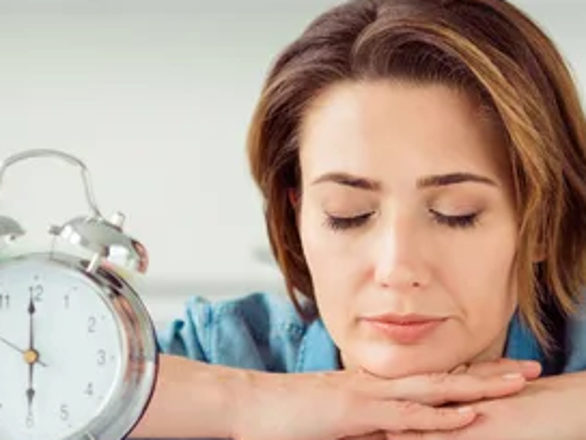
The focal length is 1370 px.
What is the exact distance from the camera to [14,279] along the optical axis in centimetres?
104

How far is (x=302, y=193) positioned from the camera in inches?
56.8

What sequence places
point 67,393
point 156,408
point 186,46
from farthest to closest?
point 186,46 > point 156,408 > point 67,393

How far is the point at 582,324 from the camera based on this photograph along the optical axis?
1518mm

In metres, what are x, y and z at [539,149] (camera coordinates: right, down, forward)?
(0.24, -0.07, 1.32)

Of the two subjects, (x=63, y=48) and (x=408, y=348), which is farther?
(x=63, y=48)

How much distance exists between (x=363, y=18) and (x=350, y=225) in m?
0.26

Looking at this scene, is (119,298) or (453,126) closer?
(119,298)

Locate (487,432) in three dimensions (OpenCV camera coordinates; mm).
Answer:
(166, 181, 1156)

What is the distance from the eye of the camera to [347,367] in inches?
56.4

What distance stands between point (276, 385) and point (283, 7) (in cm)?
272

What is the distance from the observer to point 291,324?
5.30 feet

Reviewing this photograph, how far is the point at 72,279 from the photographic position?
3.38 feet

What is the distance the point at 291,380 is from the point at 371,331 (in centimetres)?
12

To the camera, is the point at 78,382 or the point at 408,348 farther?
the point at 408,348

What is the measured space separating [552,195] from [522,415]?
0.95ft

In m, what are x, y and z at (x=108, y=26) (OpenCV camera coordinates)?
(-0.52, -0.54, 3.91)

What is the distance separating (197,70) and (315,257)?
2619 millimetres

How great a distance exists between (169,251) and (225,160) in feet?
0.98

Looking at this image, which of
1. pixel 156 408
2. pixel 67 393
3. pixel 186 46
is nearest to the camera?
pixel 67 393

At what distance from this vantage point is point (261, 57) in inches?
153

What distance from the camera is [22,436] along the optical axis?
3.32ft

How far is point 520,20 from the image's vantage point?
4.54ft
